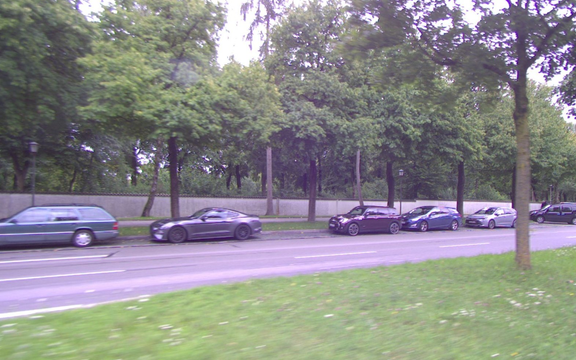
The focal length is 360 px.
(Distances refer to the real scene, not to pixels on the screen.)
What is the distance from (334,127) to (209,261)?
1156 centimetres

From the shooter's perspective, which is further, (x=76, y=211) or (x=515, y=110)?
(x=76, y=211)

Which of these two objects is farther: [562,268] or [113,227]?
[113,227]

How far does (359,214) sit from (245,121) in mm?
7711

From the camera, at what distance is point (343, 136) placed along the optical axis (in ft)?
60.6

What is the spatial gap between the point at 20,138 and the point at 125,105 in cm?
1683

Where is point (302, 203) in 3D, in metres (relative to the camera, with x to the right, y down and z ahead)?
(1.45, 2.18, 34.57)

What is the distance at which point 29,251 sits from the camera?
466 inches

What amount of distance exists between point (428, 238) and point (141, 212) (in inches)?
764

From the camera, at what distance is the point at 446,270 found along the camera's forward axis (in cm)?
638

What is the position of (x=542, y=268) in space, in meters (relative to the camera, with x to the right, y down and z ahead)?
(4.29, 1.43, 5.75)

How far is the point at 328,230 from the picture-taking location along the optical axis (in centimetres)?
1904

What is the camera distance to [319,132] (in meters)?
17.5

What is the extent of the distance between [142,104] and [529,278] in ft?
42.3

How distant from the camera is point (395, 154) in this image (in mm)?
25576

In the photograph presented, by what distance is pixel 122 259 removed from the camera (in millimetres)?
9401

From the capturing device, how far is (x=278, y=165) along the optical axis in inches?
1363

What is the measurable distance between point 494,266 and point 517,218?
0.93 meters

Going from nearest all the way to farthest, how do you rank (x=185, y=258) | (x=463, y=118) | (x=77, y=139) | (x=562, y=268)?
(x=562, y=268)
(x=185, y=258)
(x=463, y=118)
(x=77, y=139)

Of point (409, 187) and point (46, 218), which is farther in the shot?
point (409, 187)

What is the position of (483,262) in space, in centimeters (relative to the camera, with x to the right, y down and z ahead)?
(364, 147, 642)

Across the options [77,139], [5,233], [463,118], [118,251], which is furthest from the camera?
[77,139]

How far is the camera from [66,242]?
45.0 ft
